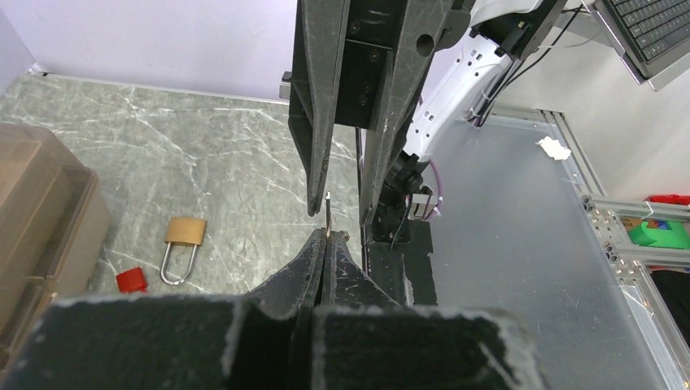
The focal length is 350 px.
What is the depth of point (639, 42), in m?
0.516
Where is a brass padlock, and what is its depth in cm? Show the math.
Location: (185, 227)
Endpoints: (173, 284), (189, 218)
Span in the image = sqrt((189 - 173)**2 + (284 - 218)**2) = 68 px
Physical span ~ 11.0 cm
Distance = focal length * physical span / span in the image = 350 * 11.0 / 68 = 56.6 cm
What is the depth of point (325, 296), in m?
0.080
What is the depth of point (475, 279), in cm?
62.9
